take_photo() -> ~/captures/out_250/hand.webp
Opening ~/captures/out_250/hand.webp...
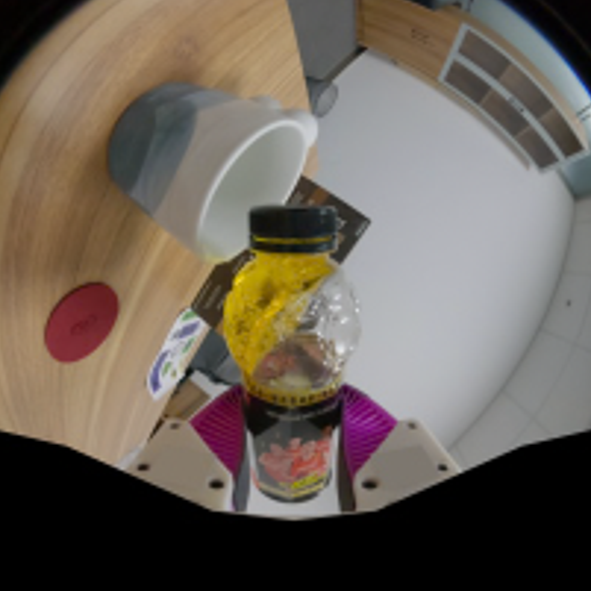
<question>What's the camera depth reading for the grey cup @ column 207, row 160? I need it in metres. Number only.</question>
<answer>0.083</answer>
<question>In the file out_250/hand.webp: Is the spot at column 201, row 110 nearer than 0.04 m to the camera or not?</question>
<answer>no</answer>
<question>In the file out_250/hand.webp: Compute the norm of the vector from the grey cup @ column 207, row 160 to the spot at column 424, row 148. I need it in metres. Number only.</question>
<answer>1.879</answer>
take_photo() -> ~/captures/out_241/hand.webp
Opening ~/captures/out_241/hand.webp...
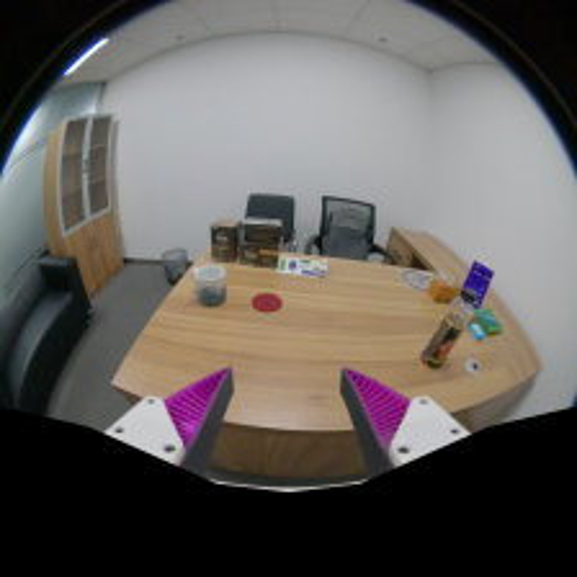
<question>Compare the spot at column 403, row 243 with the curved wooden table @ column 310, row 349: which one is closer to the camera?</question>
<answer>curved wooden table @ column 310, row 349</answer>
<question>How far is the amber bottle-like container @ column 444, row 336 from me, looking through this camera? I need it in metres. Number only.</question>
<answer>0.446</answer>
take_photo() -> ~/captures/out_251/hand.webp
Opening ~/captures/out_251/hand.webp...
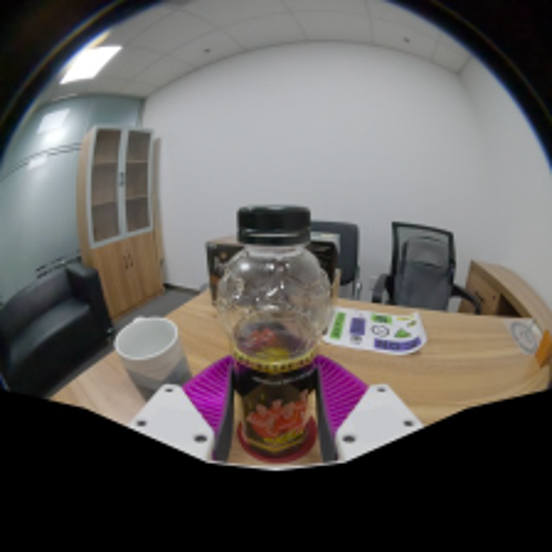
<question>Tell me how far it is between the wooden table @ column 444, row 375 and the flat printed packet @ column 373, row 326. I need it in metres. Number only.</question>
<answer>0.188</answer>
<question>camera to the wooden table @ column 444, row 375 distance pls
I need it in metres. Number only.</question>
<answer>0.234</answer>
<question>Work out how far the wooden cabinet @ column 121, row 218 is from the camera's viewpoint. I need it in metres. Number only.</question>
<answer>1.610</answer>
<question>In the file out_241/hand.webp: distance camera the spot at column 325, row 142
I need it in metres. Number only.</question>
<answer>1.609</answer>
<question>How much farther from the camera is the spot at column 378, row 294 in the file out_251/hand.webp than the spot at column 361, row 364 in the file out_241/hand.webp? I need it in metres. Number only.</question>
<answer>0.364</answer>
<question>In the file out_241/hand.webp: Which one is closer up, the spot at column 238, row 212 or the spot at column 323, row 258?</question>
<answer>spot at column 323, row 258</answer>
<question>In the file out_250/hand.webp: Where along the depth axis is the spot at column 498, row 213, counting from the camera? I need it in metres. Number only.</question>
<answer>1.353</answer>
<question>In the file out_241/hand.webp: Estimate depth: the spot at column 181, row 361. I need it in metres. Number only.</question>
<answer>0.453</answer>
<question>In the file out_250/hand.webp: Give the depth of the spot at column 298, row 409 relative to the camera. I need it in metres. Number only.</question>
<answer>0.106</answer>
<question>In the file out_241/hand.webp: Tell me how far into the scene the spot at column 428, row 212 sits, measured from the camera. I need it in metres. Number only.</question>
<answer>1.737</answer>
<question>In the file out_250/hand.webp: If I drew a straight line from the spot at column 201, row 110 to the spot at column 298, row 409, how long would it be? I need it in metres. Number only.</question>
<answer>0.143</answer>
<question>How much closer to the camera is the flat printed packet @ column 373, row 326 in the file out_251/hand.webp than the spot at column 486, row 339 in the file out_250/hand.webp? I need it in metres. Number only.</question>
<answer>1.074</answer>
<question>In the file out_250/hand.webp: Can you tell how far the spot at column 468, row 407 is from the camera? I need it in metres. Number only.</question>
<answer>1.542</answer>
